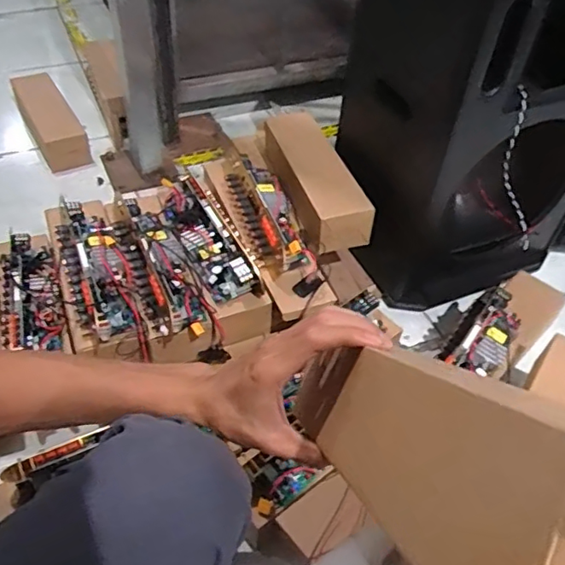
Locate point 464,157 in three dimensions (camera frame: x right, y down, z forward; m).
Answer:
(0.262, -0.179, 0.820)

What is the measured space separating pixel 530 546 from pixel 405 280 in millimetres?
826

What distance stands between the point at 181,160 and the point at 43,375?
91.2 cm

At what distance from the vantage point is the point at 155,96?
1198 millimetres

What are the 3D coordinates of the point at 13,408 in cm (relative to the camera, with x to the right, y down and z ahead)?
(-20.4, 9.6, 41.4)

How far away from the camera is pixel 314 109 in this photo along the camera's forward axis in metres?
1.455

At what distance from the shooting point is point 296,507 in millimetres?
701

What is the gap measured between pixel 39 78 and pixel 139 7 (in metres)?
0.445

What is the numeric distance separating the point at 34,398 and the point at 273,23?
4.366 ft

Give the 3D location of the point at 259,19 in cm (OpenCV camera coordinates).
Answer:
(-6.1, -70.1, 152.1)

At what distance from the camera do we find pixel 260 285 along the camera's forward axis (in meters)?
0.804

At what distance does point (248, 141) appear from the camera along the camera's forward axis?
111.2cm

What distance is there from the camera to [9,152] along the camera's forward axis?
1.222 m

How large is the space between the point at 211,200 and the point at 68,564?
685 millimetres

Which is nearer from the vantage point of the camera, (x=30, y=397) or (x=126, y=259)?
(x=30, y=397)

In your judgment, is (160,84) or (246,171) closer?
(246,171)

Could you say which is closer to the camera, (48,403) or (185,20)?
(48,403)

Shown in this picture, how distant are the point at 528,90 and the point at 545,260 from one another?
410mm

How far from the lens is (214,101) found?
1.376m

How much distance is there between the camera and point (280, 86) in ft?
4.611

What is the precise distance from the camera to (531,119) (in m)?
0.794

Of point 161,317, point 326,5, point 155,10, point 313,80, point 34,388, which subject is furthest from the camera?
point 326,5

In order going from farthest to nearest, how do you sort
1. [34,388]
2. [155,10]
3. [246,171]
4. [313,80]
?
[313,80], [155,10], [246,171], [34,388]
